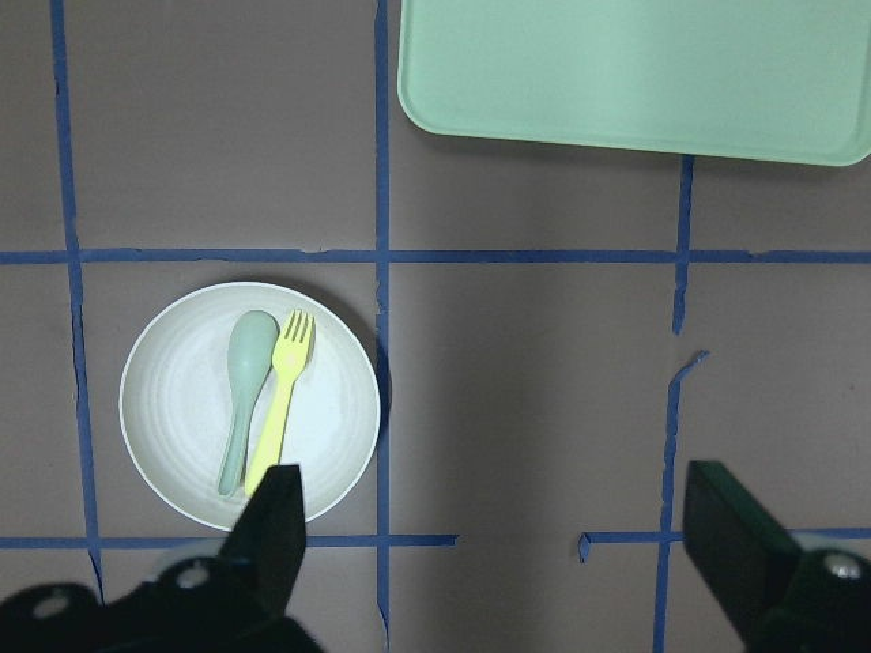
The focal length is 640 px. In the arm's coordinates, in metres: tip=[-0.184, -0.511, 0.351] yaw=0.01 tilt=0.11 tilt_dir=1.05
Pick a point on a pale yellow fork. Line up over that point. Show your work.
Pale yellow fork: at (278, 400)
Spot straight below the gripper: (447, 325)
Error right in the picture ≈ -0.132 m
Error up in the picture ≈ -0.055 m
Picture right, in the arm's axes = (cos(yaw), sin(yaw)) = (cos(0.01), sin(0.01)) = (1.000, 0.010)
Picture up, in the arm's axes = (-sin(yaw), cos(yaw)) = (-0.010, 1.000)
Move = error right × picture right + error up × picture up = -0.132 × (1.000, 0.010) + (-0.055) × (-0.010, 1.000) = (-0.131, -0.056) m
Goal = tip + move = (-0.184, -0.511) + (-0.131, -0.056) = (-0.315, -0.567) m
Length of the move = √((-0.131)² + (-0.056)²) = 0.142 m
Lined up to begin with (within 0.02 m)? 0.142 ≥ 0.02, so no
